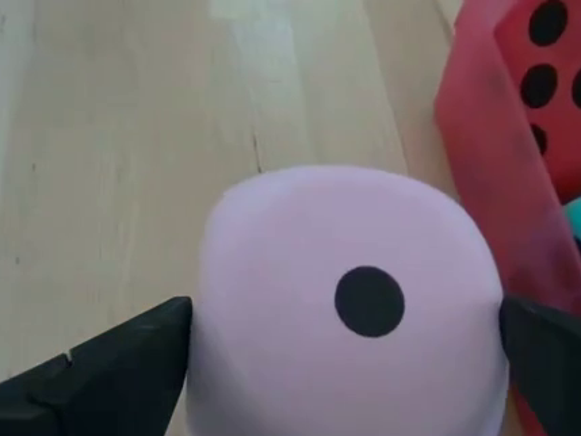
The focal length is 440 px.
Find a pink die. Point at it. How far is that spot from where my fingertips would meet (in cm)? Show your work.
Where the fingertips would meet: pixel (354, 315), depth ≈ 10.9 cm
Pink die: pixel (347, 385), depth ≈ 9.7 cm
Ahead = object depth - fingertip depth = 9.7 - 10.9 = -1.2 cm
Right of the fingertips ≈ -0.3 cm
Down from the fingertips ≈ 1.3 cm
Total distance = √(ahead² + right² + down²) = √((-1.2)² + (-0.3)² + 1.3²) = 1.8 cm
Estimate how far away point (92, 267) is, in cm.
18.1
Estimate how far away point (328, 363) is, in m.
0.097
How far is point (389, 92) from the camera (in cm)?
23.8
